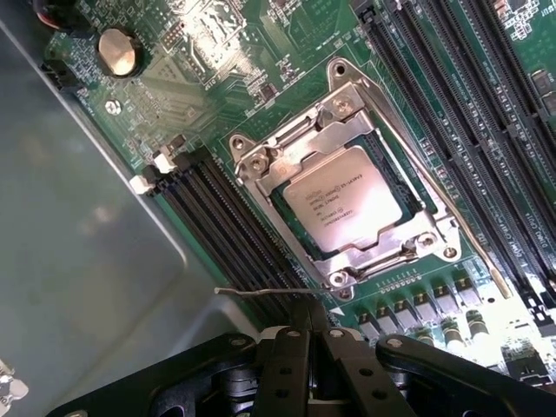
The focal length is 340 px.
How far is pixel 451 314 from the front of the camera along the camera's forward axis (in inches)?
6.54

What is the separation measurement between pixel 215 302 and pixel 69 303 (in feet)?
0.267

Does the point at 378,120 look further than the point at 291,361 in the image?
Yes

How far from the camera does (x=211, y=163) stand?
16.5cm

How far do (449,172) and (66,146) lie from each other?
0.175 m

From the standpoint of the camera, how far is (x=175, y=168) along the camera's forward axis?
0.160 meters

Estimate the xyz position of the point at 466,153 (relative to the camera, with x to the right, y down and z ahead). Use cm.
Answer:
(7.5, -2.3, 13.3)

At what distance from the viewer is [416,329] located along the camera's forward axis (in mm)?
176

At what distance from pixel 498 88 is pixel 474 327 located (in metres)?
0.109

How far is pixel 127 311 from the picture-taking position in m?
0.151

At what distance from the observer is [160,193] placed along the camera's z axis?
0.180 meters

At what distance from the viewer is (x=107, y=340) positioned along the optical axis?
13.8 centimetres

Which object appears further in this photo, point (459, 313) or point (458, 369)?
point (459, 313)

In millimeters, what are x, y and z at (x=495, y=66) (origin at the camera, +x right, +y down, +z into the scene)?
(77, -52, 120)

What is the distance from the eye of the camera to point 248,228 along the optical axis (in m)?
0.177

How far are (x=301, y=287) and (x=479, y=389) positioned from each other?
0.363 ft

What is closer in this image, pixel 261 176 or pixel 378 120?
pixel 378 120

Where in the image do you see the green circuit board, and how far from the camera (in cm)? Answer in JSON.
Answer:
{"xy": [261, 87], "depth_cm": 14.9}

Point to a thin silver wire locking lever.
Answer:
[261, 293]
